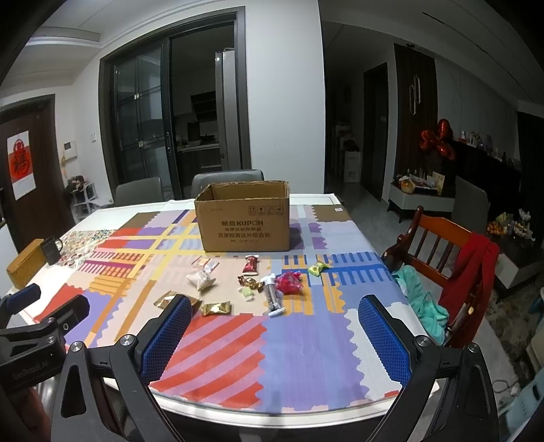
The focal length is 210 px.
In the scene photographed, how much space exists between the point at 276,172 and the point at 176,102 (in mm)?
2945

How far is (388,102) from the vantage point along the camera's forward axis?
2.10 metres

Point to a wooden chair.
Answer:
(442, 258)

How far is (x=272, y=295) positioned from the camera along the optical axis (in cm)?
38.5

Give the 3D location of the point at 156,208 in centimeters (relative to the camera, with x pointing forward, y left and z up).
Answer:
(89.0, 56.8, 12.4)

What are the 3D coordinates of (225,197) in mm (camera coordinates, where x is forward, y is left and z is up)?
(617, 148, 113)

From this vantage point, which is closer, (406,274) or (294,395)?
(294,395)

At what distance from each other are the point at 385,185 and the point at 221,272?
2757mm

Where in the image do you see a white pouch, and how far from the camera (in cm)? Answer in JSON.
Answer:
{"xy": [201, 279], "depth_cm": 41.6}

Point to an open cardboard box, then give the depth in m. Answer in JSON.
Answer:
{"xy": [245, 221], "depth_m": 0.496}

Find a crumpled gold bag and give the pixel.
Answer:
(168,298)

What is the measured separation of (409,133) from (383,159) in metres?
0.65

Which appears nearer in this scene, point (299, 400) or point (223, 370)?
point (299, 400)

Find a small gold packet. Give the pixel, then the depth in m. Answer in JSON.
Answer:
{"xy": [216, 308], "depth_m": 0.371}

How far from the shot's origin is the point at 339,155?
3575 millimetres

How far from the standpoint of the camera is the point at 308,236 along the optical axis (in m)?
0.61

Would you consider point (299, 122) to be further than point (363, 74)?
No

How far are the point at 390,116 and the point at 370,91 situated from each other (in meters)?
0.88

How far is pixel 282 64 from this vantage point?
3.887 ft

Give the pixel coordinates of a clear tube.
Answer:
[273, 298]

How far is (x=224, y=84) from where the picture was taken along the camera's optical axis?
1.43 metres

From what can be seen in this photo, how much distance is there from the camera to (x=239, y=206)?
477mm

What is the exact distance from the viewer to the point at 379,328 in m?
0.08
